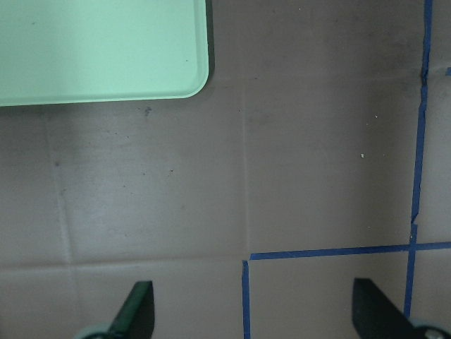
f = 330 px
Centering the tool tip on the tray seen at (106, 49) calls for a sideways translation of 16.0 centimeters to the left.
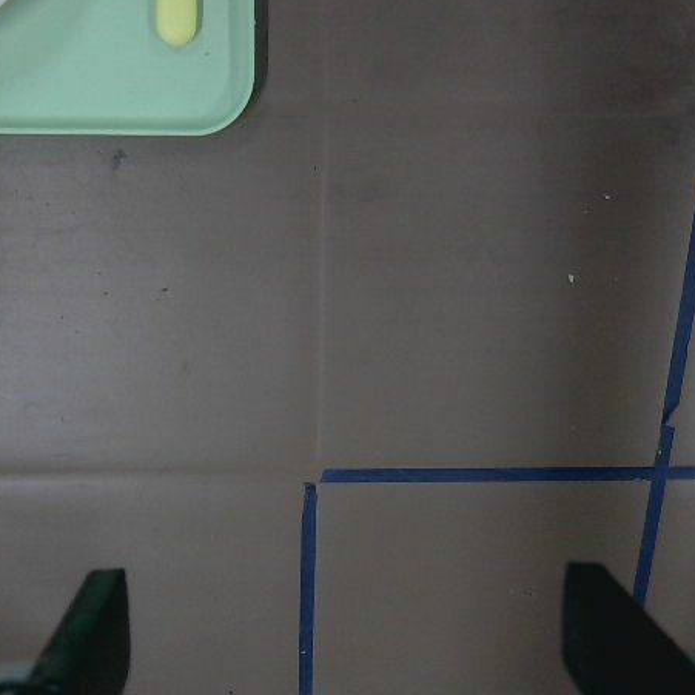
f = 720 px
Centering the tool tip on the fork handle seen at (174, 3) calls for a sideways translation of 7.6 centimeters to the left.
